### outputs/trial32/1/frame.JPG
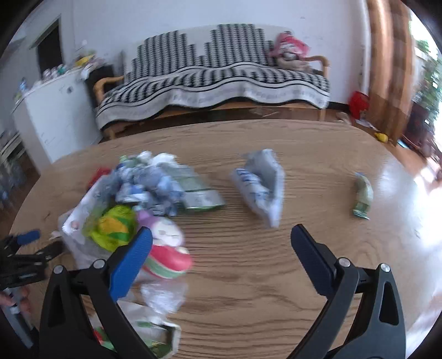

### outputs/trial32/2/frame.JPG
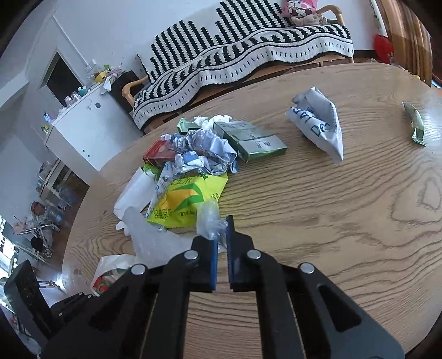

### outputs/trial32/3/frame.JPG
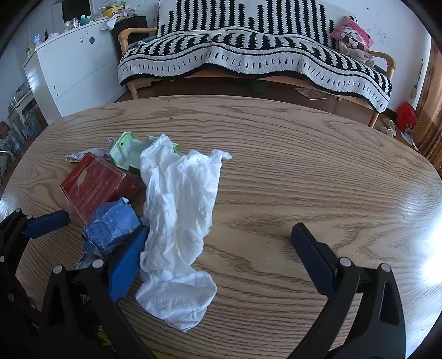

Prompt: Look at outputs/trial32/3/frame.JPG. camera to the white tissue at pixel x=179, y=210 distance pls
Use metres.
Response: 0.102 meters

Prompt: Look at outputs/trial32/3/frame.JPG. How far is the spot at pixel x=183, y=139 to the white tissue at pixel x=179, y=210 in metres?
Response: 0.100 meters

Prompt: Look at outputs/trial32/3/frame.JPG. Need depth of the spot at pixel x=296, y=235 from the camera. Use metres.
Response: 0.101 meters

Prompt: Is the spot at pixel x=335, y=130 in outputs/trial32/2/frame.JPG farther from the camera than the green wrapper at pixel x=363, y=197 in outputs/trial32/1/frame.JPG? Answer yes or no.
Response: No

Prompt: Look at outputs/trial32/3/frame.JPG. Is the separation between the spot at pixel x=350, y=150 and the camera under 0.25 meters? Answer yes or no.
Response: Yes

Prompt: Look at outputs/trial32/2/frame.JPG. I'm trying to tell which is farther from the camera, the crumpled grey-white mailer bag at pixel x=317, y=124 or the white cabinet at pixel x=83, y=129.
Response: The white cabinet

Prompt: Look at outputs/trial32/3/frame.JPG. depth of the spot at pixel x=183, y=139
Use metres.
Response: 0.178 meters

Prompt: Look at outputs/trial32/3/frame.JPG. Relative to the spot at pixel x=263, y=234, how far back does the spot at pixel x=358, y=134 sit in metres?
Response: 0.068 meters

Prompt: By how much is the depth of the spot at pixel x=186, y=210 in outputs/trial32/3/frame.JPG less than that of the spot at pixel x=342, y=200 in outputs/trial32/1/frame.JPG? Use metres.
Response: 0.109 meters

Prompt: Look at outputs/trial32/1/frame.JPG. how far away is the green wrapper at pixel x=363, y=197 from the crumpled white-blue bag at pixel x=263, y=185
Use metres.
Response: 0.157 meters

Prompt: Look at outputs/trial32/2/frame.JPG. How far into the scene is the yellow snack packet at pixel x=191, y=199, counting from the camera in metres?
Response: 0.160 meters

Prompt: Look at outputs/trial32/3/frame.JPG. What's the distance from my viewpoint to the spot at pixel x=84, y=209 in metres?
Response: 0.102 meters

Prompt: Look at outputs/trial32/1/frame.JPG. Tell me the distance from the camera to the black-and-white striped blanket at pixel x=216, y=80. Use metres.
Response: 0.856 meters

